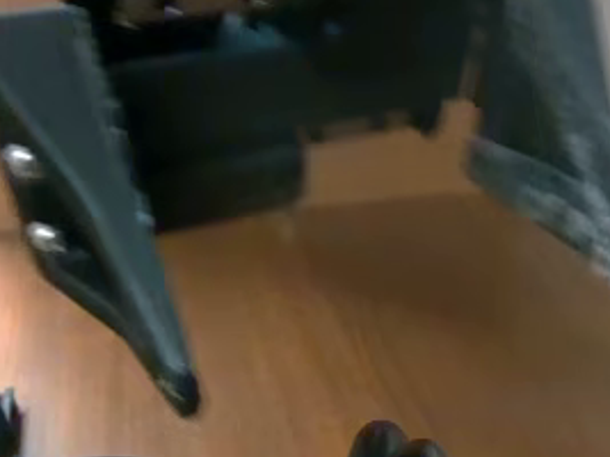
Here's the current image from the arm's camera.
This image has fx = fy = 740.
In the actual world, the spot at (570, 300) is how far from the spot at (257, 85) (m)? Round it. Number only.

0.76

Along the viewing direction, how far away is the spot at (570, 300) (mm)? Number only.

867

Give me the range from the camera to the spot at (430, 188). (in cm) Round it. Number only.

113

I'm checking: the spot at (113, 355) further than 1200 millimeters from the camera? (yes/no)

No.

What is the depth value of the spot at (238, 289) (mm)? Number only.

870

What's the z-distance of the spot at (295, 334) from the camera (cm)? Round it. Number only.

79

